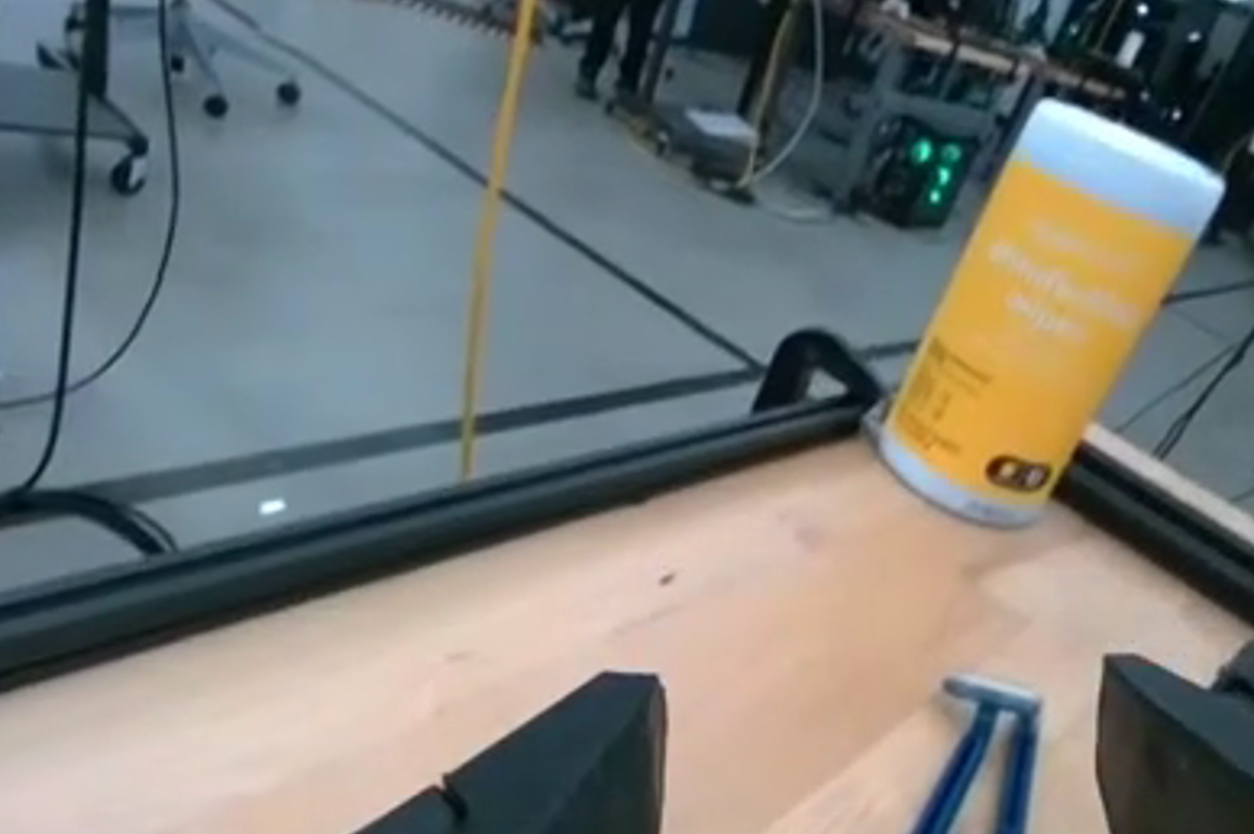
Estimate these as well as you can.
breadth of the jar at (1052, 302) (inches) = 4.0
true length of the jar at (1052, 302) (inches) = 8.5
